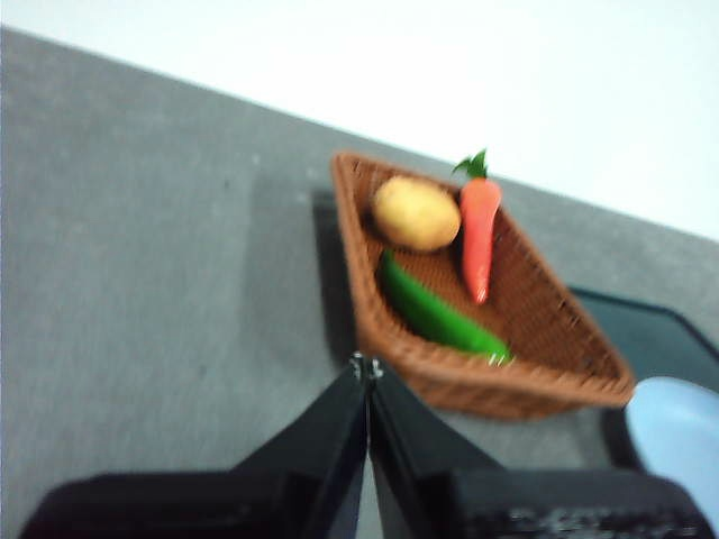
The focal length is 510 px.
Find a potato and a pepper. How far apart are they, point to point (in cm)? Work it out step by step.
Potato: pixel (416, 213), depth ≈ 44.5 cm
Pepper: pixel (422, 309), depth ≈ 36.9 cm
Gap across the image ≈ 7.8 cm
Depth gap = 44.5 - 36.9 = 7.6 cm
Straight-line distance = sqrt(gap across the image^2 + depth gap^2) = sqrt(7.8^2 + 7.6^2) = 10.9 cm
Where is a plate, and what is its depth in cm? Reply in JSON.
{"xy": [672, 414], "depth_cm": 41.9}
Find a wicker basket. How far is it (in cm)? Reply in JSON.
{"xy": [555, 382], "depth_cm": 29.5}
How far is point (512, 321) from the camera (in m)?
0.426
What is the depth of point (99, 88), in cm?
55.6
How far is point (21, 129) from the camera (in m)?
0.429
